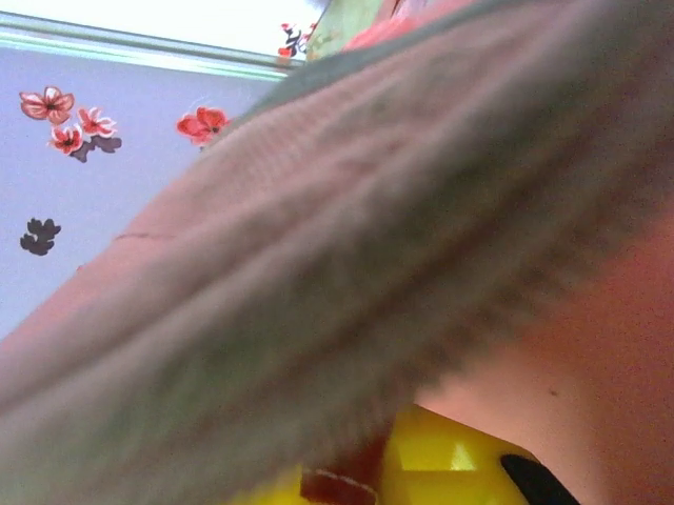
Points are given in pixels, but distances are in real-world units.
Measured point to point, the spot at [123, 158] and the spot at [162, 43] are 19.7 cm apart.
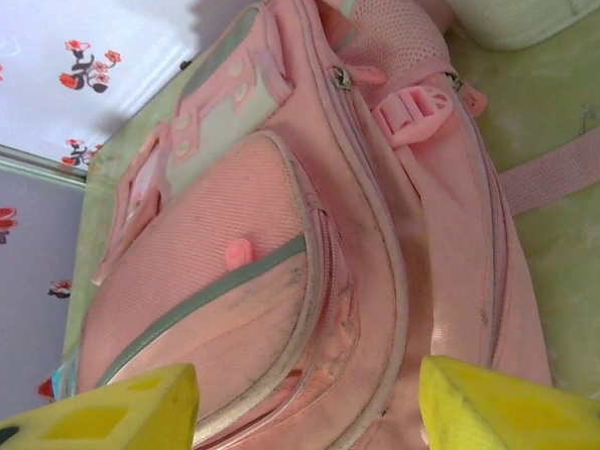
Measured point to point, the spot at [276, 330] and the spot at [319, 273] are 2.8 cm apart.
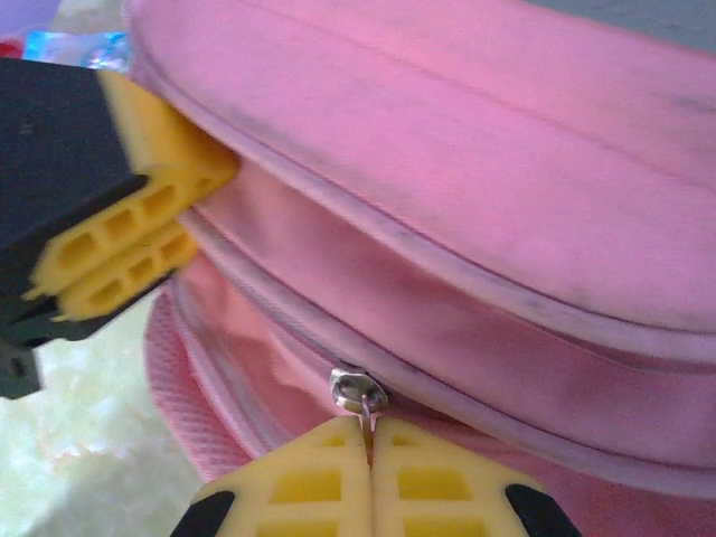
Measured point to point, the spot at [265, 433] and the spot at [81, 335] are 6.2 cm apart.
